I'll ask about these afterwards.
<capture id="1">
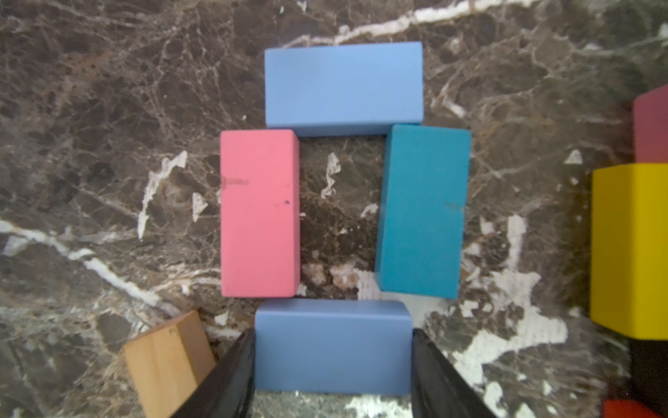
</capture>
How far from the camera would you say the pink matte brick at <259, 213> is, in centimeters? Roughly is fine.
9 cm.

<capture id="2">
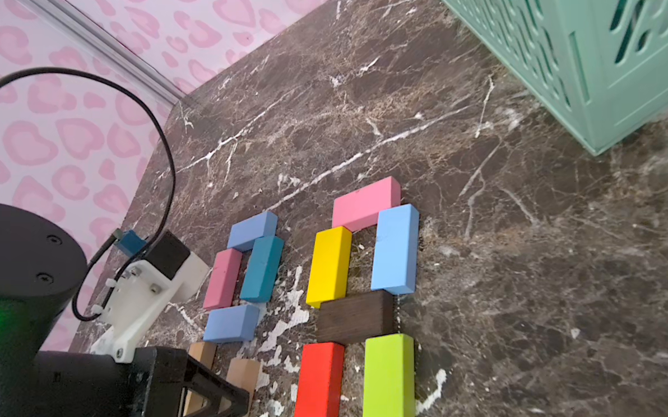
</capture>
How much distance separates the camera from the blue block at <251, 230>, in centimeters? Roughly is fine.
41 cm.

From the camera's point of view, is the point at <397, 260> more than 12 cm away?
Yep.

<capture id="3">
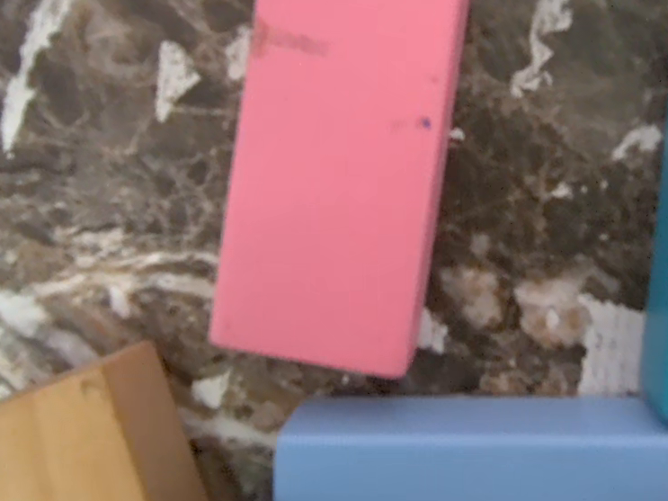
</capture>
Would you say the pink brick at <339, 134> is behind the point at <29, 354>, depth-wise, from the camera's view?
Nope.

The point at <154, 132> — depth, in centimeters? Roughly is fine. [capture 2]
87 cm.

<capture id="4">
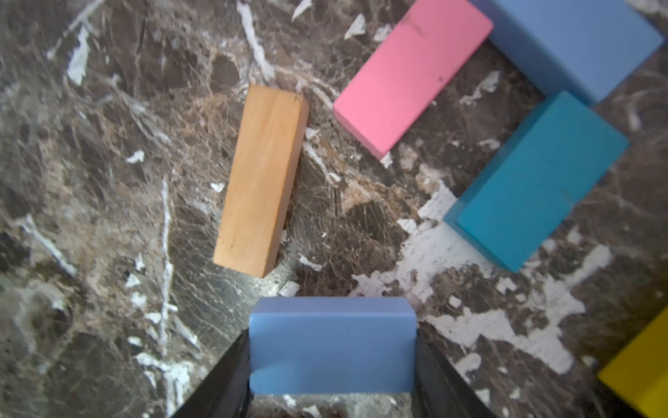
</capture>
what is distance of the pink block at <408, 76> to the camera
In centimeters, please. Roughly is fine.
9 cm.

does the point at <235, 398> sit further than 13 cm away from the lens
Nope.

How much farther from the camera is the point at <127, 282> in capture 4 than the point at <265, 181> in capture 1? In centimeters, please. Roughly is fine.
4 cm.

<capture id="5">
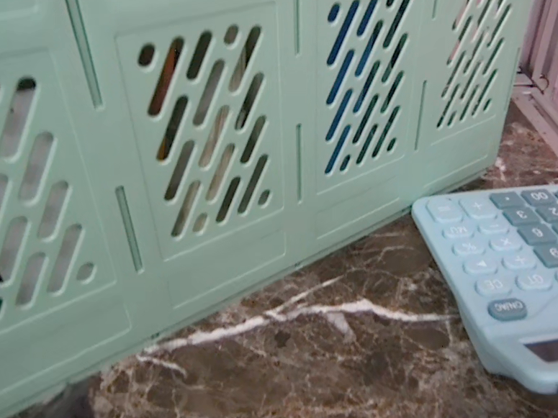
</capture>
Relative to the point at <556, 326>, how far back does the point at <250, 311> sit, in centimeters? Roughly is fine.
5 cm.

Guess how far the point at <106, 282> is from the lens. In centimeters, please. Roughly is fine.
21 cm.

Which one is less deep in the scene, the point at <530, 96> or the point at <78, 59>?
The point at <78, 59>.

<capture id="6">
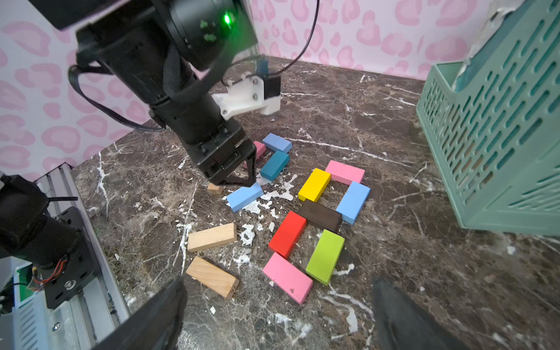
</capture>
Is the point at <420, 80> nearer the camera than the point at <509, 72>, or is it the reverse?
The point at <509, 72>.

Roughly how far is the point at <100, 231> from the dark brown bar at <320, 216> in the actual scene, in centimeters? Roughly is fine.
41 cm.

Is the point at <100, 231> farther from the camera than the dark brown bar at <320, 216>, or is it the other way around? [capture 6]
The point at <100, 231>.

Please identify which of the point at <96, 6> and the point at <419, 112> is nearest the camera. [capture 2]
The point at <419, 112>.

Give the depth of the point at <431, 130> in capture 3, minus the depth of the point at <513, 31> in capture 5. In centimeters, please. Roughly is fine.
-18 cm.

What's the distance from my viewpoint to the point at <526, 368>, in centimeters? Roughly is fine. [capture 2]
19 cm.

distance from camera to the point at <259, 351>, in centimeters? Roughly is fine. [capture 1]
9 cm.

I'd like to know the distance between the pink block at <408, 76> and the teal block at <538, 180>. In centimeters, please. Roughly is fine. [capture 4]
6 cm.

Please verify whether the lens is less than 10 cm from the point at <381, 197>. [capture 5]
Nope.

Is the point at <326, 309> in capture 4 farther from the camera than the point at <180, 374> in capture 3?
Nope.

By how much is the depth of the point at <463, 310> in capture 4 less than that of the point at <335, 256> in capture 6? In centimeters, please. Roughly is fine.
15 cm.

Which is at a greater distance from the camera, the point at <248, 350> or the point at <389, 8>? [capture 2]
The point at <389, 8>.

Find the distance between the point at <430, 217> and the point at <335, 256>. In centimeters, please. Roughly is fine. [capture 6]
15 cm.

